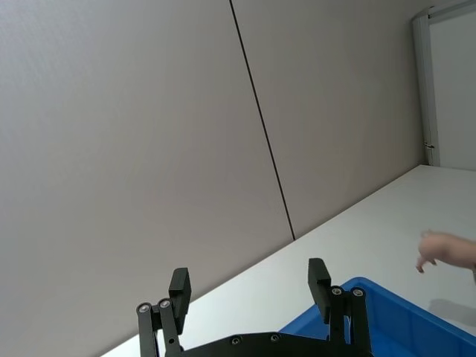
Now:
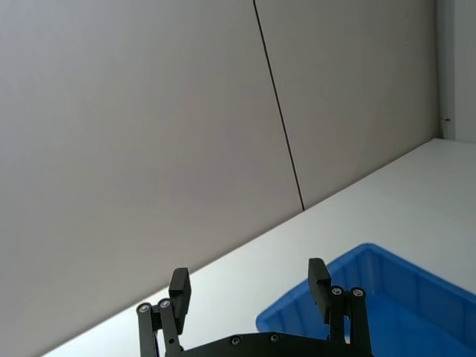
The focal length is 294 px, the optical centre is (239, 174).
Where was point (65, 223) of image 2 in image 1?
[49, 260]
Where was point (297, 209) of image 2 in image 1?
[288, 238]
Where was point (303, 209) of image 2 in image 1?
[294, 238]
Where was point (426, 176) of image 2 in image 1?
[414, 203]
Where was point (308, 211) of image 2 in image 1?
[299, 240]
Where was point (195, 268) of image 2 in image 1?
hidden
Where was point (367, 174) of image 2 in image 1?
[356, 201]
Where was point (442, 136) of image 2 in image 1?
[428, 162]
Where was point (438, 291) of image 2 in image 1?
[432, 330]
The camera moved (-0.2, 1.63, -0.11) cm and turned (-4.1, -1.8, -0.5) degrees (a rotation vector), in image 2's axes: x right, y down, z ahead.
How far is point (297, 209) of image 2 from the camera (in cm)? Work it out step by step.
Match in image 1: (288, 238)
Lens distortion: small
Without the rotation = (288, 238) rotated by (4.1, 1.8, 0.5) degrees = (296, 217)
Shift in y = 217 - 209 = 8 px, too small to triangulate
Depth by eye ~ 60.4 cm
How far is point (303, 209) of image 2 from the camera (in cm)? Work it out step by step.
Match in image 1: (294, 238)
Lens distortion: small
Without the rotation = (294, 238) rotated by (4.1, 1.8, 0.5) degrees = (302, 217)
Shift in y = 217 - 209 = 8 px, too small to triangulate
Depth by eye ~ 61.1 cm
